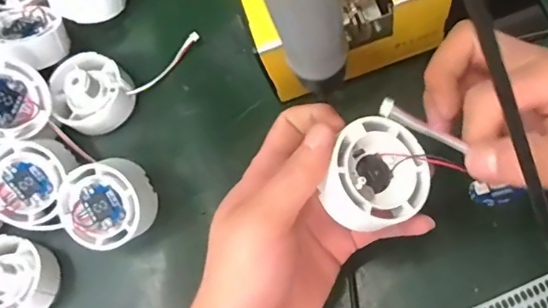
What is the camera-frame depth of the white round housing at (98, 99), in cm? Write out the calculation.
Opposite edges: (50, 95), (135, 95)
Physical size across the view ≈ 6.0 cm
Apparent size = 135 - 50 = 85 px
Focal length ≈ 520 px
Distance = focal length * physical size / apparent size = 520 * 6.0 / 85 = 36.7 cm
